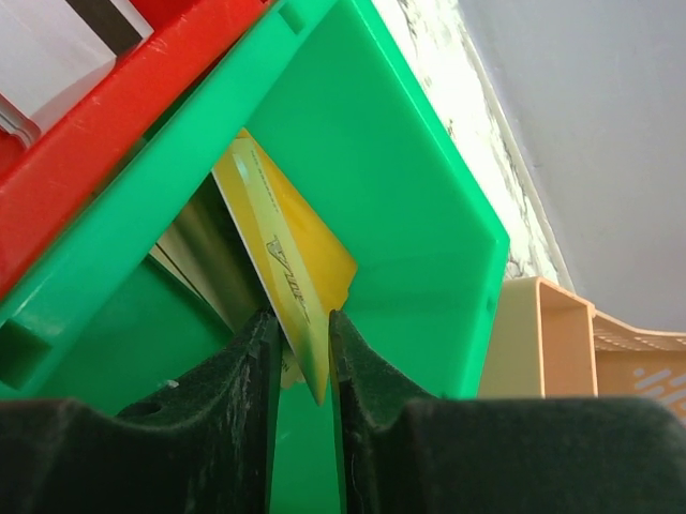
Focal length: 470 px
1. What depth would a depth sensor at the camera report for the spot at (492, 354)?
Options: 7.0 inches | 10.4 inches
7.0 inches
2. How far does the camera sit from the spot at (94, 200)?
Options: 4.8 inches | 2.8 inches | 0.9 inches | 1.6 inches
2.8 inches
3. Give me the depth of the spot at (679, 221).
Options: 65.8 inches | 16.7 inches | 8.4 inches | 33.2 inches
16.7 inches
4. I need to know which is nearer the camera, the spot at (259, 147) or the spot at (155, 92).
Options: the spot at (259, 147) | the spot at (155, 92)
the spot at (155, 92)
5. Estimate, in the real 3D scene, the distance from the spot at (679, 221) to the spot at (667, 28).
Options: 3.4 inches | 6.6 inches
6.6 inches
6. What's the depth of the spot at (31, 316) in this frame?
Options: 1.2 inches | 2.3 inches
2.3 inches
7. distance camera the spot at (667, 28)
Options: 21.2 inches | 13.6 inches | 32.9 inches
13.6 inches
8. Please estimate how far the spot at (94, 200) lies from the spot at (259, 147).
Options: 0.8 inches | 2.5 inches | 4.4 inches | 1.5 inches
4.4 inches
